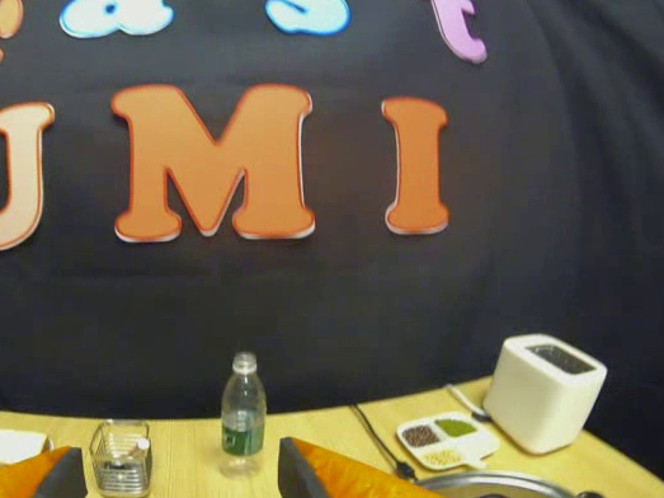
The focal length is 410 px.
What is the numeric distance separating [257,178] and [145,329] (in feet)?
1.292

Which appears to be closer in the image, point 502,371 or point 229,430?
point 229,430

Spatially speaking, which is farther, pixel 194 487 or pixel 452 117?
pixel 452 117

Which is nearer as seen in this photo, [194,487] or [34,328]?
[194,487]

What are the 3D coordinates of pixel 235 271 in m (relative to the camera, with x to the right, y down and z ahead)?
(-0.180, 0.048, 0.744)

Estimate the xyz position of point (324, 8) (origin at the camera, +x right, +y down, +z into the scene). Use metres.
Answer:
(0.038, -0.553, 0.714)

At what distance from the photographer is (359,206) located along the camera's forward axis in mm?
801

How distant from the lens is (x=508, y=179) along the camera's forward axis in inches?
36.42

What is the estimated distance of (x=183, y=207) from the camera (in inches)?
27.24

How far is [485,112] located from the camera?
877 millimetres

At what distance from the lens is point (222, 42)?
66.1 centimetres

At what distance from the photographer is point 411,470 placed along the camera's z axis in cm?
50.7

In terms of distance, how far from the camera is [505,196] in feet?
3.048

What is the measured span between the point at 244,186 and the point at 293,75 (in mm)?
265

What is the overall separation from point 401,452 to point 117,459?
43.5cm

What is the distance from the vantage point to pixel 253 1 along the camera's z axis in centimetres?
66.7

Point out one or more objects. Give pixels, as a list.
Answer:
- wire basket (121, 460)

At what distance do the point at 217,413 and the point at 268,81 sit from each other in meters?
0.775
